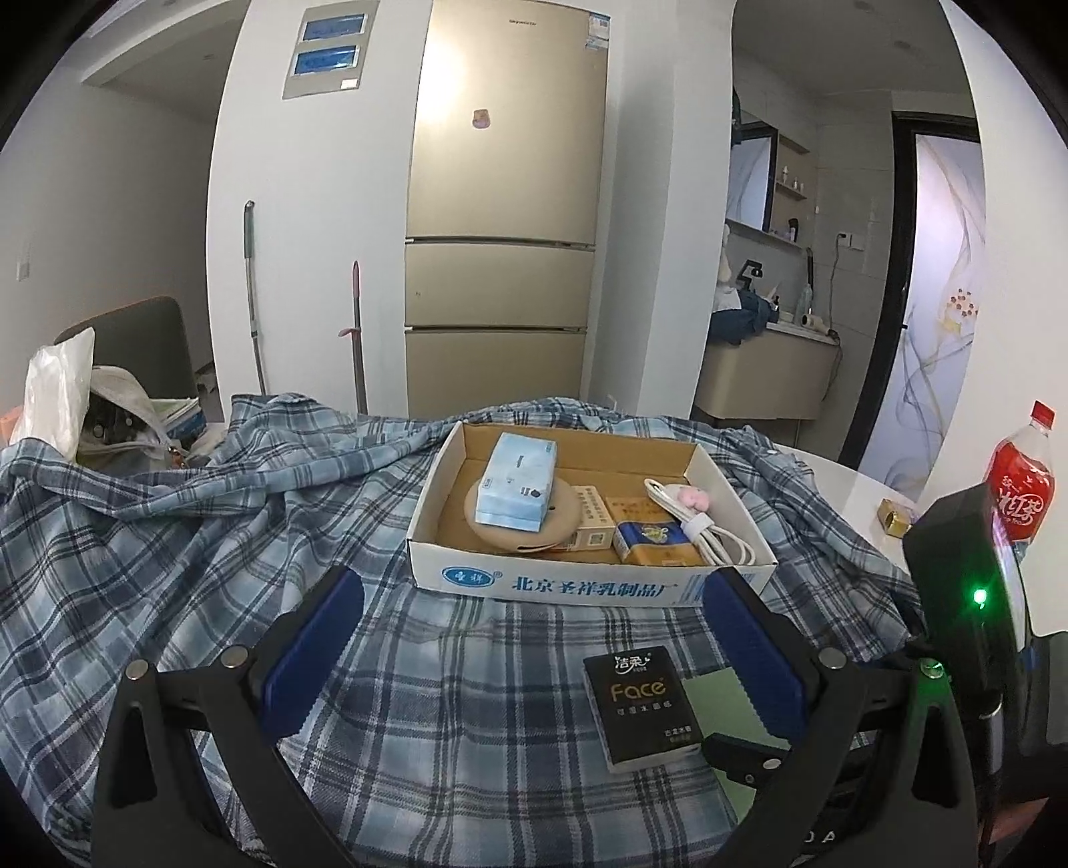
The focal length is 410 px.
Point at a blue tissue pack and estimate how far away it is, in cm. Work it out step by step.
Position in the image: (517, 480)
Edge pixels: (483, 476), (551, 488)
Apparent span = √((551 − 483)² + (488 − 476)²) = 69 px
True span ≈ 4.4 cm
Depth = focal length × true span ÷ apparent span = 410 × 4.4 ÷ 69 = 26.1 cm
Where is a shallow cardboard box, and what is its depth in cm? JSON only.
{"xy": [450, 559], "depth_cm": 22.9}
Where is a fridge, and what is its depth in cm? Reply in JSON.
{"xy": [543, 119], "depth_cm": 84.1}
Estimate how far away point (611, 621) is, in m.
0.232
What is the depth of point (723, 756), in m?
0.130
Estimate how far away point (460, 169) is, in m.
0.875
